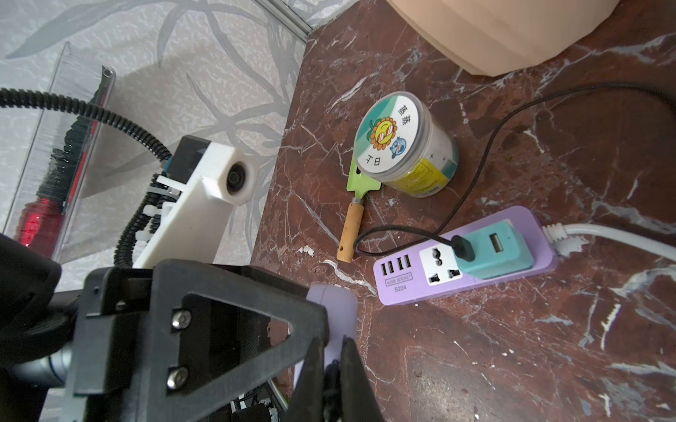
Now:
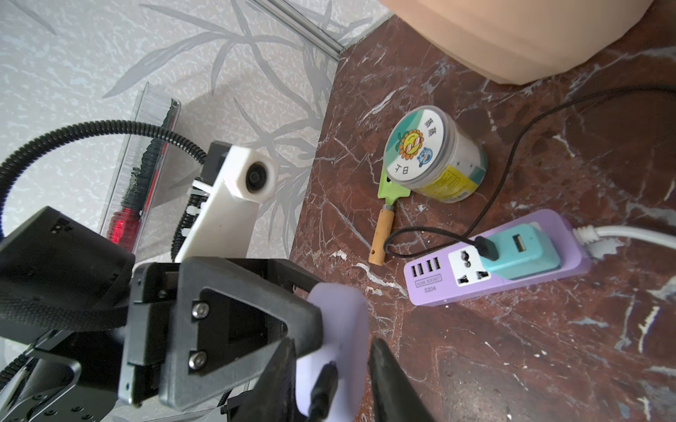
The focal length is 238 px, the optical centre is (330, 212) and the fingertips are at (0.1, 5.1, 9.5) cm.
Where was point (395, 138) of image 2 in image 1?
[366, 126]
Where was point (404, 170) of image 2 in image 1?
[376, 161]
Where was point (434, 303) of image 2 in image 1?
[404, 302]
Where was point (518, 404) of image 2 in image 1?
[486, 404]
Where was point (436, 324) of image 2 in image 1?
[405, 323]
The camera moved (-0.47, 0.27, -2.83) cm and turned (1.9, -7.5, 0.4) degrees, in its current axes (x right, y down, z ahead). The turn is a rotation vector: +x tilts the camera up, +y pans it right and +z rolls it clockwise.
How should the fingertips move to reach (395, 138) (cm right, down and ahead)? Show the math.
In image 1: (366, 126)
Lens distortion: small
Corrected for the turn = (366, 126) rotated by (-1.9, 7.5, -0.4) degrees = (397, 132)
Parallax in y = 132 − 138 = -6 px, too small to triangulate
Depth by eye ≈ 28.6 cm
Right of the camera ≈ 7.8 cm
Down from the camera ≈ -8.3 cm
Offset = (right, down, depth) − fingertips = (7.8, -8.3, 28.6) − (0.1, 5.1, 9.5) = (7.7, -13.4, 19.1) cm
Is that point where the fingertips would close? no
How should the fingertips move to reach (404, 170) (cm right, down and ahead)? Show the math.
In image 1: (376, 161)
Lens distortion: small
Corrected for the turn = (376, 161) rotated by (-1.9, 7.5, -0.4) degrees = (409, 167)
Parallax in x = 409 − 404 = 5 px, too small to triangulate
Depth by eye ≈ 26.4 cm
Right of the camera ≈ 8.3 cm
Down from the camera ≈ -4.4 cm
Offset = (right, down, depth) − fingertips = (8.3, -4.4, 26.4) − (0.1, 5.1, 9.5) = (8.2, -9.5, 16.9) cm
Is that point where the fingertips would close? no
